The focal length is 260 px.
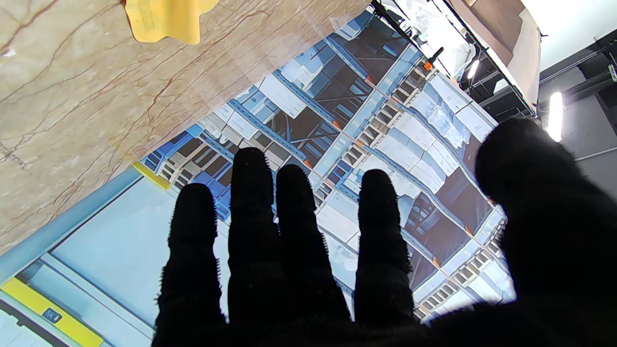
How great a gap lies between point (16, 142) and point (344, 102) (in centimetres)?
60.4

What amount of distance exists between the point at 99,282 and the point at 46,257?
0.075 metres

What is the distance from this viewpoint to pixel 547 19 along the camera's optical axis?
9.796ft

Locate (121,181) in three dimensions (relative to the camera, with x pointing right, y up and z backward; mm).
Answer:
(-299, -14, -419)

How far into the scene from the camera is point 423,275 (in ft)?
1.859

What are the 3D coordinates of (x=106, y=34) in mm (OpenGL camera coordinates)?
(-156, 107, -201)

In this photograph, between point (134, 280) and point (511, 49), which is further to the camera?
point (511, 49)

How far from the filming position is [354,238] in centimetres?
53.0

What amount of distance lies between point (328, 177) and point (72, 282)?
446mm

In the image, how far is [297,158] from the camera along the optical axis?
56.2 centimetres

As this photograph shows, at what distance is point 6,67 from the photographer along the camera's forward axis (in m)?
0.161

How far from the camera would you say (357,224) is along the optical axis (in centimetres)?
54.6

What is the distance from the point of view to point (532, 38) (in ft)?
7.810

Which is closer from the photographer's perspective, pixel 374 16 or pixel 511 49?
pixel 374 16

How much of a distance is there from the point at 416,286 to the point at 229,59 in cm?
55.8

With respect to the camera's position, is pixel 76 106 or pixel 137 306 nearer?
pixel 76 106

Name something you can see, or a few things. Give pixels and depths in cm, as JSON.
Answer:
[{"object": "yellow cloth", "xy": [164, 16], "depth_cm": 22.8}]

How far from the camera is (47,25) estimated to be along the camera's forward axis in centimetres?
16.2
